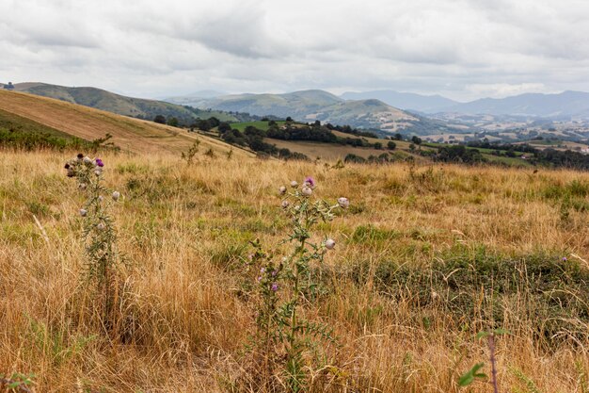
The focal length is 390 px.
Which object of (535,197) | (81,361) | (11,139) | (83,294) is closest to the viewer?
(81,361)

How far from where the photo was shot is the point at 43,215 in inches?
245

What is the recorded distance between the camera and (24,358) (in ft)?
8.12

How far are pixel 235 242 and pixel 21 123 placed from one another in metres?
46.0

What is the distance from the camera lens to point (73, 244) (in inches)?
156

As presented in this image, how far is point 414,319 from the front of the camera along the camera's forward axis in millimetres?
3521

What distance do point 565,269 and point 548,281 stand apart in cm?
36

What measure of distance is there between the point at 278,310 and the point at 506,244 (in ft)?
14.9

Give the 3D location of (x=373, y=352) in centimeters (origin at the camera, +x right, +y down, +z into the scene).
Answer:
(51, 102, 258)

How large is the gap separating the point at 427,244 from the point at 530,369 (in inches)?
122

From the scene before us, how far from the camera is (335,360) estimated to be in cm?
259

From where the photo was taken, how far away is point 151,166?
10.8m

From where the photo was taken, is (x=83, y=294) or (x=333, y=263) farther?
(x=333, y=263)

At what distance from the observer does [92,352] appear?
8.61 feet

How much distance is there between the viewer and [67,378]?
7.63 feet

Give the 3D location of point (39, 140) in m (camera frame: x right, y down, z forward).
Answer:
(-9.58, -2.08, 14.77)

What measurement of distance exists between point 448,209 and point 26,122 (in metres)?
47.5

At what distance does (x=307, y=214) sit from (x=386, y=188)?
313 inches

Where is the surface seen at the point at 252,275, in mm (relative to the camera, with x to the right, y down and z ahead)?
(-435, 822, 4094)

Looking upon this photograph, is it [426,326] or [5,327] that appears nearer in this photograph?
[5,327]

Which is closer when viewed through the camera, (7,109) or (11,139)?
(11,139)

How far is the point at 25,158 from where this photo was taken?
1066 cm

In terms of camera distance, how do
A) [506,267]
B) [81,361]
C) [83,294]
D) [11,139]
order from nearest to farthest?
[81,361], [83,294], [506,267], [11,139]
